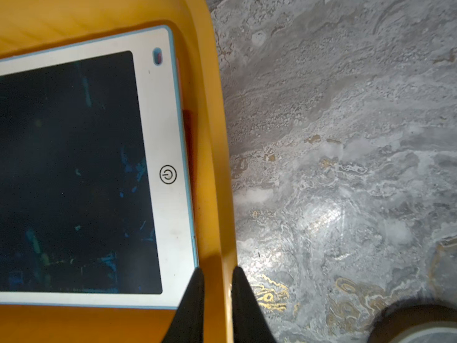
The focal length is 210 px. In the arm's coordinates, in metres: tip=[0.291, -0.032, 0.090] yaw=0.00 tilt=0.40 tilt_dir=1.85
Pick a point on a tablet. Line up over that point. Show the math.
Tablet: pixel (61, 221)
Where the gripper would land: (227, 251)
Error right in the image ≈ -0.139 m
Error up in the image ≈ -0.001 m
Image right, in the arm's axes = (cos(yaw), sin(yaw)) = (cos(0.00), sin(0.00)) = (1.000, 0.000)
Image up, in the arm's axes = (-sin(yaw), cos(yaw)) = (0.000, 1.000)
Move = error right * image right + error up * image up = -0.139 * (1.000, 0.000) + (-0.001) * (0.000, 1.000) = (-0.139, -0.001) m
Target = tip + move = (0.291, -0.032) + (-0.139, -0.001) = (0.152, -0.033) m
Distance to move = sqrt((-0.139)^2 + (-0.001)^2) = 0.139 m
Lined up before the move (within 0.02 m)? 0.139 >= 0.02, so no
